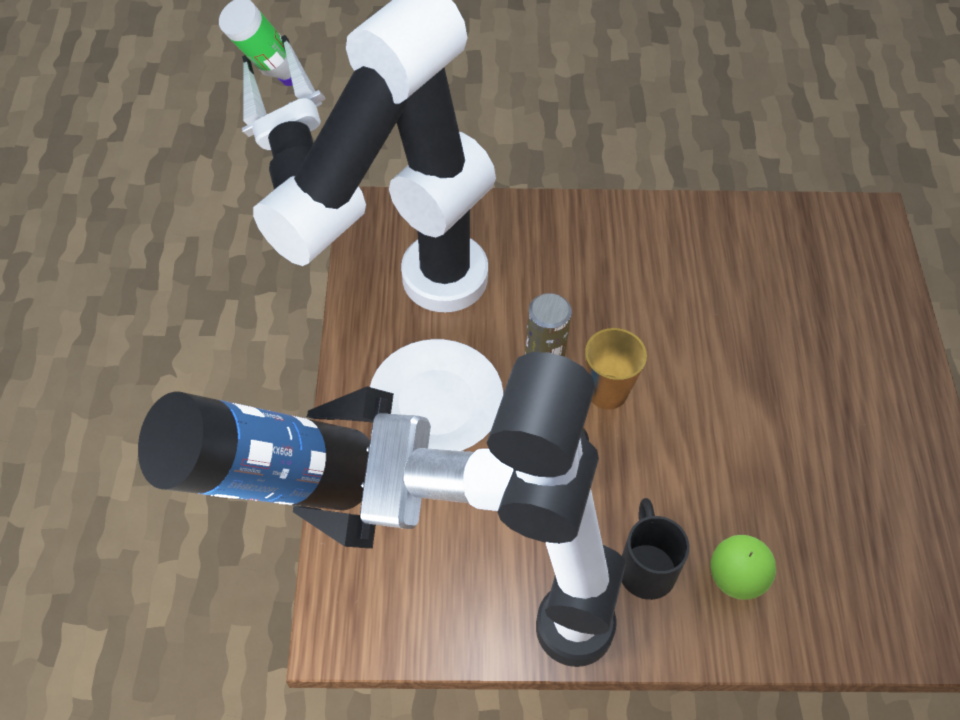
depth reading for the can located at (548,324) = 1.27 metres
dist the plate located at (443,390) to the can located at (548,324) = 0.18 metres
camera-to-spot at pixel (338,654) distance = 1.19 metres
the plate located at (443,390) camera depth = 1.37 metres
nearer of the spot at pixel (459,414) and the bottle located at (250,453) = The bottle located at (250,453)
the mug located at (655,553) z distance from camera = 1.25 metres
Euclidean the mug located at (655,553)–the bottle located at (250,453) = 0.54 metres
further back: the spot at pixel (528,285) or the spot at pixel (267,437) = The spot at pixel (528,285)
